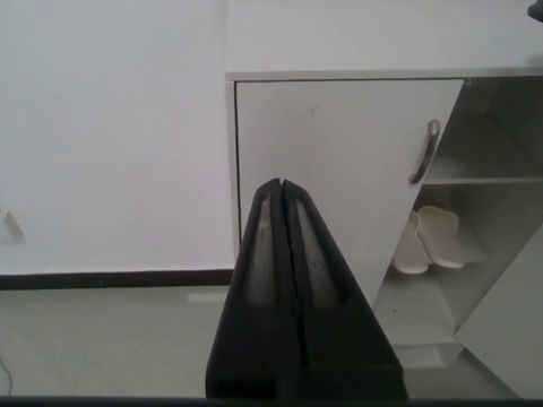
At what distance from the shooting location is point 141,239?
39.57 inches

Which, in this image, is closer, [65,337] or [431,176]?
[431,176]

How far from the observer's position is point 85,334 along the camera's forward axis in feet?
3.392

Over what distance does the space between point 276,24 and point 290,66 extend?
104mm

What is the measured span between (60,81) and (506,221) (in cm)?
91.6

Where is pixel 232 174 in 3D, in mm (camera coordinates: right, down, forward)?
(-50, -36, 464)

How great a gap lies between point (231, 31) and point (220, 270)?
31.25 inches

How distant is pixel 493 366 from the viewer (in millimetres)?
859

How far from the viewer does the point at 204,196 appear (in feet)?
3.012

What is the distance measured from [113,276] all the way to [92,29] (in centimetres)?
71.6

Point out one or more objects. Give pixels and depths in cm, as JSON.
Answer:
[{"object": "shut door", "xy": [332, 169], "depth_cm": 49.2}, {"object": "shelf", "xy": [479, 254], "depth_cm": 83.3}, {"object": "cabinet", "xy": [343, 34], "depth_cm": 45.0}, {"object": "handle", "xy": [428, 155], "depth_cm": 48.4}]

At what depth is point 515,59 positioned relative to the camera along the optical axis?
1.415ft

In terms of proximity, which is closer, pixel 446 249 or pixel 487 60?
pixel 487 60

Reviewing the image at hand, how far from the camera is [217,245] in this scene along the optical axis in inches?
41.36

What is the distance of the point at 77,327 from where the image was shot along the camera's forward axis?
104.6 cm

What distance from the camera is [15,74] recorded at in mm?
673

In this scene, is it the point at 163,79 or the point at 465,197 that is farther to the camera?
the point at 465,197

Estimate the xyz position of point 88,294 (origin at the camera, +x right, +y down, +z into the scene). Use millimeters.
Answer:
(-568, 283, 1116)
